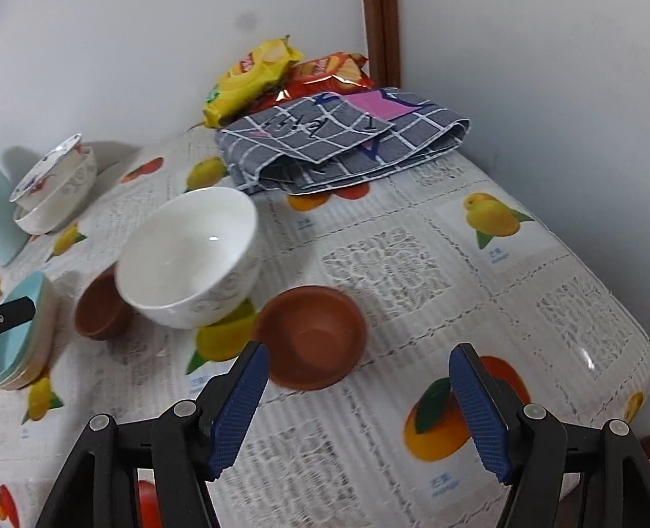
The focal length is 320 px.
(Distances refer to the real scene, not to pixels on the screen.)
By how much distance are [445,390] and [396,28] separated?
64.1cm

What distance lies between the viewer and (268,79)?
1.332 ft

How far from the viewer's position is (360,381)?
191 mm

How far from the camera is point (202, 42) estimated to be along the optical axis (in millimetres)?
445

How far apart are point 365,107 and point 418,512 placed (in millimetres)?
408

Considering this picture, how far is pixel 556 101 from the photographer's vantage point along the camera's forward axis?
264 millimetres

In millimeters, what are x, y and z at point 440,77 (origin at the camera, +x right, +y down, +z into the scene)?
(195, -332, 462)

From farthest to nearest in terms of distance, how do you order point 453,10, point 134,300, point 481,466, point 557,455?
point 453,10 → point 134,300 → point 481,466 → point 557,455

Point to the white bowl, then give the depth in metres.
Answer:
(188,257), 0.266 metres

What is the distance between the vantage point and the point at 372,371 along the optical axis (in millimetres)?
193

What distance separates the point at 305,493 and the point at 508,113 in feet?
1.59

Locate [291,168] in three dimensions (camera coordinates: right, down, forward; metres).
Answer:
(-0.035, -0.096, 0.309)

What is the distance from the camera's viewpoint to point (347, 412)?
0.587 feet

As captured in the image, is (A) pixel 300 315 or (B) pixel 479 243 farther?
(B) pixel 479 243

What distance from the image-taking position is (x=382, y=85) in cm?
60.3

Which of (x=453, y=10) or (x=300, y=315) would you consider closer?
(x=300, y=315)

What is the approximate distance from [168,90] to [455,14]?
1.691 ft

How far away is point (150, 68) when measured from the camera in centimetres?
43.6
